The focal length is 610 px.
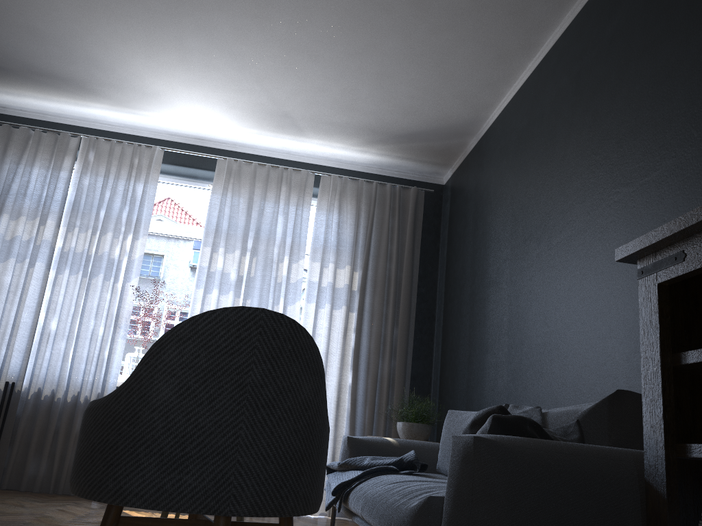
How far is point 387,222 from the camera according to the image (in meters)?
5.23

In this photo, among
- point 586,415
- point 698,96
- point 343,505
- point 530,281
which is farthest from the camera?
point 530,281

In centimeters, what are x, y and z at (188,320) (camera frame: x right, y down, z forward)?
(-37, 11, 137)

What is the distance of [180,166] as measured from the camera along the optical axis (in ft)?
17.4

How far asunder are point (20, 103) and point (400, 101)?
3177mm

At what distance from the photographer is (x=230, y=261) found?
4.93 meters

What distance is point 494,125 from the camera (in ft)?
14.7

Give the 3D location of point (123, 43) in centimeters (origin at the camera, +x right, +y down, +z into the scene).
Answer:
(-154, -156, 413)

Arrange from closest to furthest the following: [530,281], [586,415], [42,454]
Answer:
[586,415]
[530,281]
[42,454]

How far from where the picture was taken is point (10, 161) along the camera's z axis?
4.87 metres

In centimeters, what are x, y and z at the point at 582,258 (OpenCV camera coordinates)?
(112, -7, 295)

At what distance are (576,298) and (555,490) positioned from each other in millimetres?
1518

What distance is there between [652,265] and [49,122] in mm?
5059

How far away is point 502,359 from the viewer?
3741 mm

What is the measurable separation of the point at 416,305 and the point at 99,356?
2.59m

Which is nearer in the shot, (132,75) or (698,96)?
(698,96)

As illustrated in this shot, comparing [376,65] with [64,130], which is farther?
[64,130]

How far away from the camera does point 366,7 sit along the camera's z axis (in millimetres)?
3564

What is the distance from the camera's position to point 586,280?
2.88 meters

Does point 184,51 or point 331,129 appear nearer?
point 184,51

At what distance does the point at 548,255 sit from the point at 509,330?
1.95 feet

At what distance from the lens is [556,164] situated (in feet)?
11.1

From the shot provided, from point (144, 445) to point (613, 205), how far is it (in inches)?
89.0
